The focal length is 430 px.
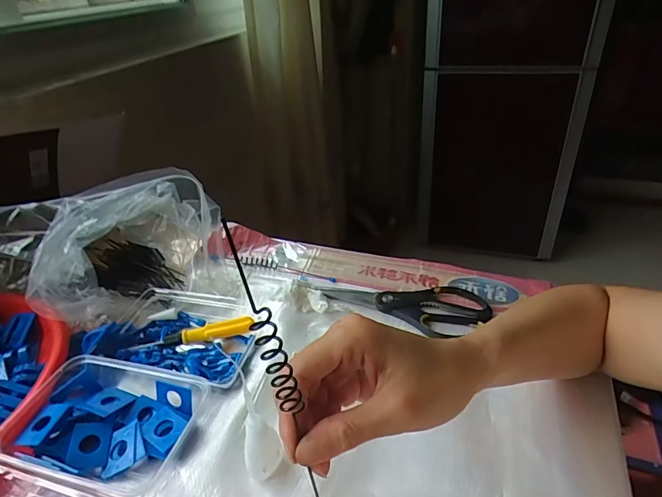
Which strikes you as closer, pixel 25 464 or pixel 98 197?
pixel 25 464

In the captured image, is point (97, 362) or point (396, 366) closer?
point (396, 366)

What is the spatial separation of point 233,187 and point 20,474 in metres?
1.518

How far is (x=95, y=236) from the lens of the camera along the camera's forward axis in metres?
0.536

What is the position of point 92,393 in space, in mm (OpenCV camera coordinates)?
(-247, 150, 442)

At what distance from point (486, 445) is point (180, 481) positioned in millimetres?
269

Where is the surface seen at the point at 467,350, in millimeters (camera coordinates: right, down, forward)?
(86, 64, 268)

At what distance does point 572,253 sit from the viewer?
7.416ft

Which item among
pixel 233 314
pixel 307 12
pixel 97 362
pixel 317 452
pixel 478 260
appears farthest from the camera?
pixel 478 260

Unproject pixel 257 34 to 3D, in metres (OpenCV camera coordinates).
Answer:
(-0.210, -0.610, 1.218)

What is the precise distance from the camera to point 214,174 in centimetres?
177.8

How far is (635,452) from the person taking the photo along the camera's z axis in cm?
65.4

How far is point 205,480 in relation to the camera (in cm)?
36.6

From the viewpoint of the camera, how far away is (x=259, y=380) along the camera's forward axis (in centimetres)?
45.2

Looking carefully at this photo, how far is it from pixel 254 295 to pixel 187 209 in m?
0.161

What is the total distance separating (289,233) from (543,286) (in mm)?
1623

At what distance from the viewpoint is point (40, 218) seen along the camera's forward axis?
1.791ft

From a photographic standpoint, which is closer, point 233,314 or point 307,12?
point 233,314

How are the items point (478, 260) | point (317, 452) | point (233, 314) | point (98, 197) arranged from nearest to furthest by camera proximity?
point (317, 452) < point (233, 314) < point (98, 197) < point (478, 260)

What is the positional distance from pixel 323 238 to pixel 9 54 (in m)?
1.399

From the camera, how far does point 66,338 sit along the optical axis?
19.07 inches

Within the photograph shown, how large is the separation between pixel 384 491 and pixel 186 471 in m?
0.173

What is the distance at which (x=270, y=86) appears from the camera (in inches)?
52.01
